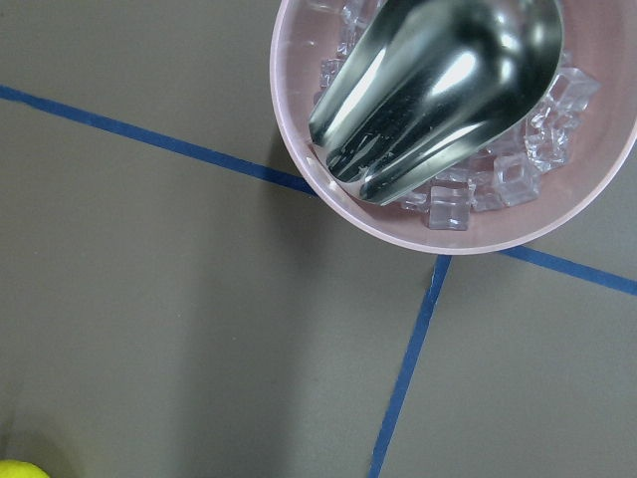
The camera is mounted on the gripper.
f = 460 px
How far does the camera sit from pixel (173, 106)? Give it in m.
About 0.353 m.
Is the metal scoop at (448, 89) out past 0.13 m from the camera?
Yes.
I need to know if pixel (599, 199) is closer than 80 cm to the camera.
Yes.
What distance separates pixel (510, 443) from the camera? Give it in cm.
About 34.7 cm.
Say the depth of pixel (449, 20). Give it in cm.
About 25.3 cm.
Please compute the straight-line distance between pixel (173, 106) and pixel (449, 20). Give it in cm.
About 20.9 cm.
